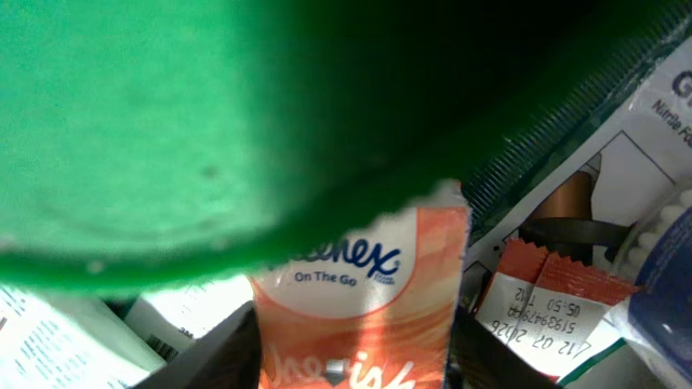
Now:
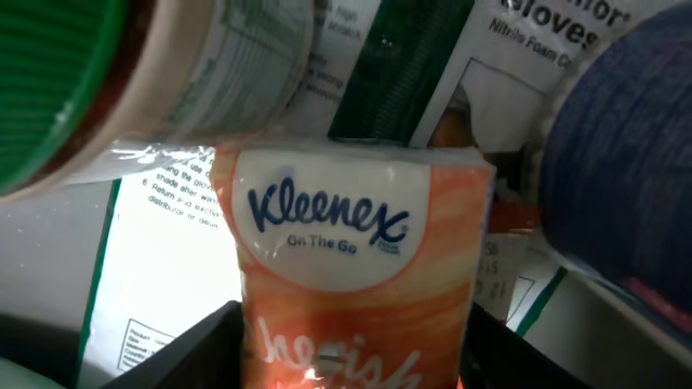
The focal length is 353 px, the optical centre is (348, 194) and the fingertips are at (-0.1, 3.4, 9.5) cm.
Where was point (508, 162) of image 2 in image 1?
[615, 234]
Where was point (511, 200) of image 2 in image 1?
[603, 267]
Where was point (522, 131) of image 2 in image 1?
[640, 209]
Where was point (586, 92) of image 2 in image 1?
out of view
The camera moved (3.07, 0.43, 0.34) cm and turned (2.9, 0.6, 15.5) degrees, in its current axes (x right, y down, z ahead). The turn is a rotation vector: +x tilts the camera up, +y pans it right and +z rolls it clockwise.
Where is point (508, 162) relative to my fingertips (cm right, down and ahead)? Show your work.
In image 1: (615, 234)
Lens distortion: small
Corrected for the turn = (615, 234) rotated by (-2.9, -0.6, -15.5) degrees = (613, 179)
Disparity in x = 613 - 508 = 105 px
Pixels from centre = 613 - 348 = 265 px
Depth = (focal length × move right - pixels from centre × move ahead) / disparity = (353 × 3.07 - 265 × 0.34) / 105 = (1083.71 - 90.1) / 105 = 993.61 / 105 = 9.5 cm
Right of the camera = (x - centre x) × depth / focal length = (508 - 348) × 9.5 / 353 = 4.3 cm
Down from the camera = (y - centre y) × depth / focal length = (162 - 194) × 9.5 / 353 = -0.9 cm
From the fingertips = (right, down, depth) - fingertips = (4.3, -0.9, 9.5) - (-0.1, 3.4, 9.5) = (4.4, -4.3, 0.0) cm
If I closed now, would that point be between the fingertips? no
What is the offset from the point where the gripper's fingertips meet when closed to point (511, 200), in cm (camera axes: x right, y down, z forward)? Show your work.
In image 1: (603, 267)
Lens distortion: small
Corrected for the turn = (603, 267) rotated by (-2.9, -0.6, -15.5) degrees = (612, 214)
Disparity in x = 612 - 511 = 101 px
Pixels from centre = 612 - 348 = 264 px
Depth = (focal length × move right - pixels from centre × move ahead) / disparity = (353 × 3.07 - 264 × 0.34) / 101 = (1083.71 - 89.76) / 101 = 993.95 / 101 = 9.8 cm
Right of the camera = (x - centre x) × depth / focal length = (511 - 348) × 9.8 / 353 = 4.5 cm
Down from the camera = (y - centre y) × depth / focal length = (200 - 194) × 9.8 / 353 = 0.2 cm
From the fingertips = (right, down, depth) - fingertips = (4.5, 0.2, 9.8) - (-0.1, 3.4, 9.5) = (4.6, -3.2, 0.3) cm
If I closed now, would that point be between the fingertips? no
